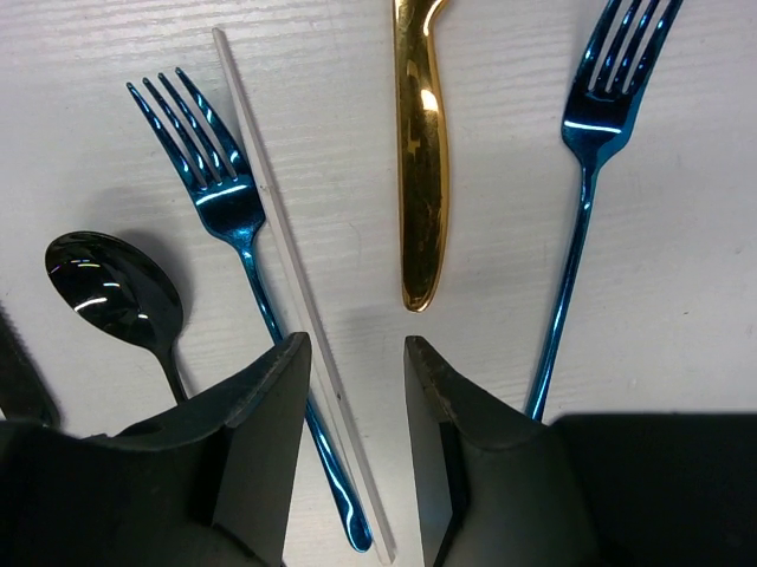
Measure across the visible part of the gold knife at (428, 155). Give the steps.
Actual span ≈ 1.6 cm
Opposite edges: (397, 156), (447, 155)
Span in the image = √((447 − 397)² + (156 − 155)²) = 50 px
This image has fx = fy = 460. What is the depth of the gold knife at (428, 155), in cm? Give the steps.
Depth = focal length × actual span ÷ span in the image = 460 × 1.6 ÷ 50 = 14.7 cm
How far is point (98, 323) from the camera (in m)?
0.159
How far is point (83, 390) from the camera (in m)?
0.188
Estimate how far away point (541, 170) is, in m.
0.156
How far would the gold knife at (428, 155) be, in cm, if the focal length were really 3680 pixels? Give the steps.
Depth = focal length × actual span ÷ span in the image = 3680 × 1.6 ÷ 50 = 117.8 cm
